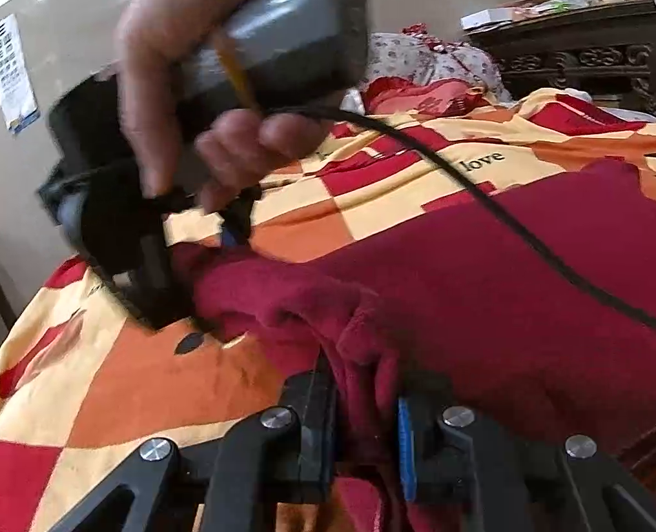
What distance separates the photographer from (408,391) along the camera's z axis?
0.092 metres

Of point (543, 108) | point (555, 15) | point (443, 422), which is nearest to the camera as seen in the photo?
point (443, 422)

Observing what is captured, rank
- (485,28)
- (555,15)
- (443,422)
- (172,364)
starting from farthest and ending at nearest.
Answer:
1. (485,28)
2. (555,15)
3. (172,364)
4. (443,422)

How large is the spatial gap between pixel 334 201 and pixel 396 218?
0.324ft

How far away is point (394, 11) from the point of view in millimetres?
1391

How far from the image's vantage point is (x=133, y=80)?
0.404 feet

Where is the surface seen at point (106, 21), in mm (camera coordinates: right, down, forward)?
(-920, -941, 1185)

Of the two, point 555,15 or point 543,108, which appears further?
point 555,15

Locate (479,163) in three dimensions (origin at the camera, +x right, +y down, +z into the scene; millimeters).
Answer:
(196, -133, 478)

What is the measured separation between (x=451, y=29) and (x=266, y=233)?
150.8cm

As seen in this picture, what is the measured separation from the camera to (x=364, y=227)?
456 mm

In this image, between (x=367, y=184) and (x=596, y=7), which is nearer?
(x=367, y=184)

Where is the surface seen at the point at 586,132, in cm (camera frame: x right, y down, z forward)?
(49.6, -25.2, 61.5)

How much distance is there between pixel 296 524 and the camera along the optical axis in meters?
0.156

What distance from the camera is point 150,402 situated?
0.282m

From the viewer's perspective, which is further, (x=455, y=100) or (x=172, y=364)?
(x=455, y=100)

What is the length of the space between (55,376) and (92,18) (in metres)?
1.546

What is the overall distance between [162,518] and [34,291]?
1945 millimetres

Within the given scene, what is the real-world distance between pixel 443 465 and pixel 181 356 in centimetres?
30.0

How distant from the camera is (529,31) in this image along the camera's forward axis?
1118 millimetres

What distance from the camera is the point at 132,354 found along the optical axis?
13.58 inches

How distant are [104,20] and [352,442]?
1.745 m

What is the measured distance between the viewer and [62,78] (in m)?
1.219
